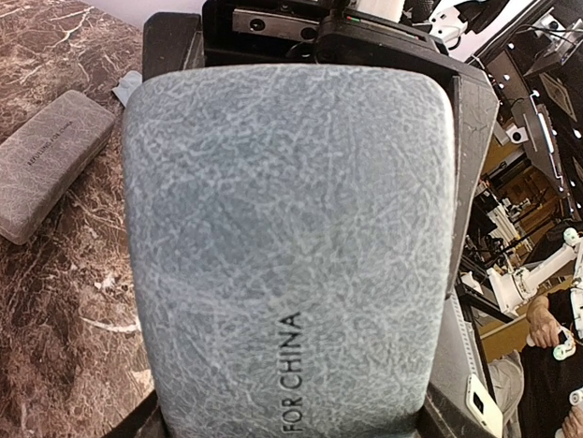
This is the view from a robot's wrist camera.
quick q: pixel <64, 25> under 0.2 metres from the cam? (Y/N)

N

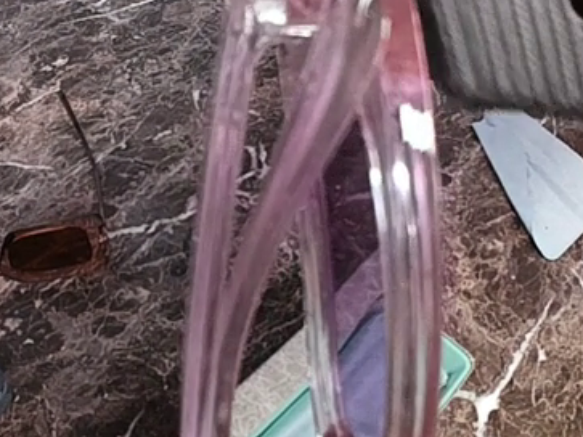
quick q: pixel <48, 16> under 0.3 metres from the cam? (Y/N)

N

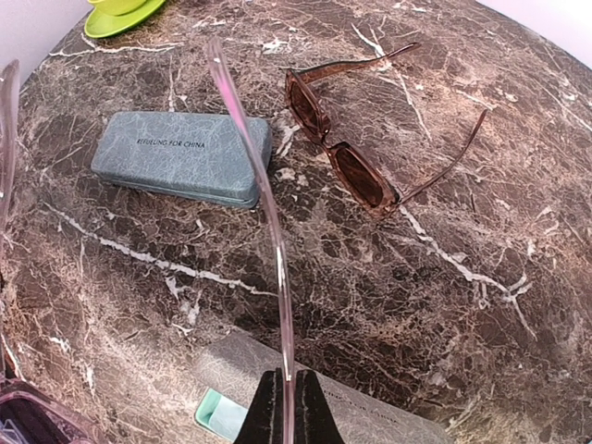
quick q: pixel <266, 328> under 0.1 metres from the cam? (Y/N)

N

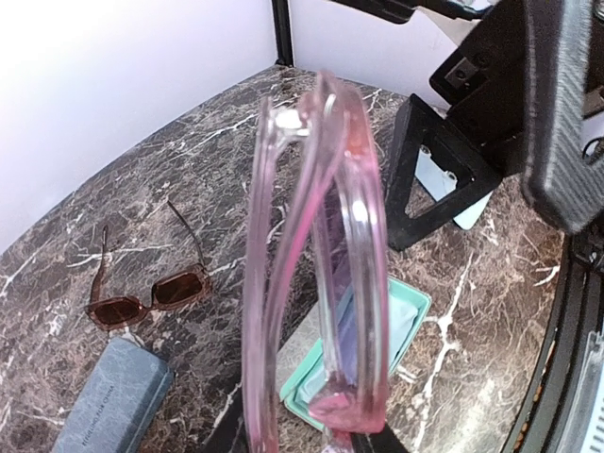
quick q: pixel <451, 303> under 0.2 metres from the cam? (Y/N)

N

